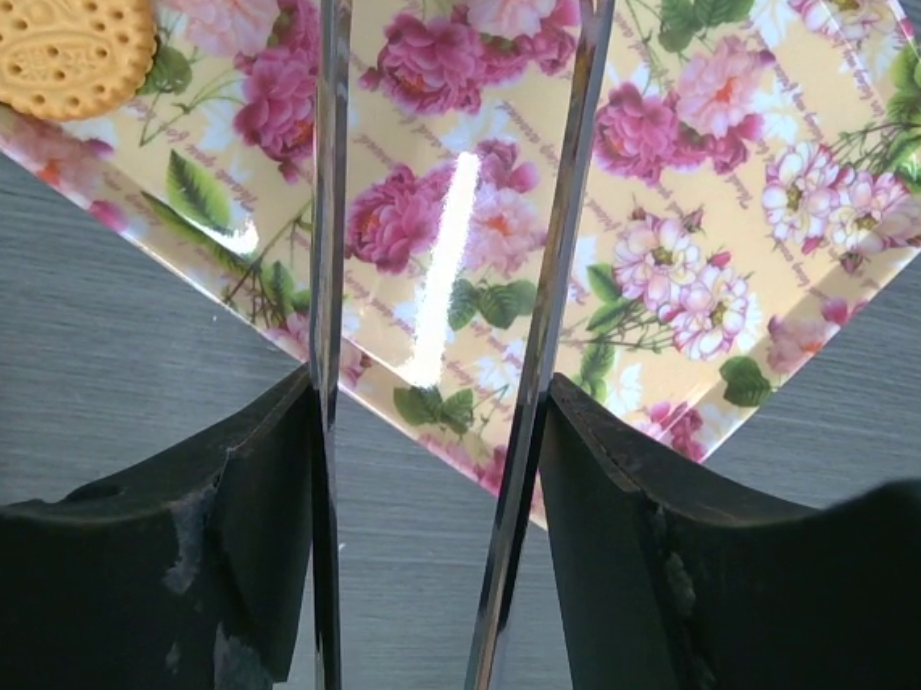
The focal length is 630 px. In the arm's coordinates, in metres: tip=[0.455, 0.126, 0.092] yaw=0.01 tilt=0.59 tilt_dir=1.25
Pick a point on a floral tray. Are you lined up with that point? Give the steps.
Floral tray: pixel (731, 131)
Where the gripper would land: (391, 297)
Gap right in the image ≈ 0.119 m
Gap up in the image ≈ 0.054 m
Image right, in the arm's axes = (cos(yaw), sin(yaw)) = (cos(0.01), sin(0.01)) = (1.000, 0.010)
Image up, in the arm's axes = (-sin(yaw), cos(yaw)) = (-0.010, 1.000)
Move = gap right × image right + gap up × image up = 0.119 × (1.000, 0.010) + 0.054 × (-0.010, 1.000) = (0.118, 0.055) m
New position = tip + move = (0.455, 0.126) + (0.118, 0.055) = (0.573, 0.181) m
Distance to move = √(0.118² + 0.055²) = 0.130 m
Lined up (within 0.02 m)? 0.130 ≥ 0.02, so no
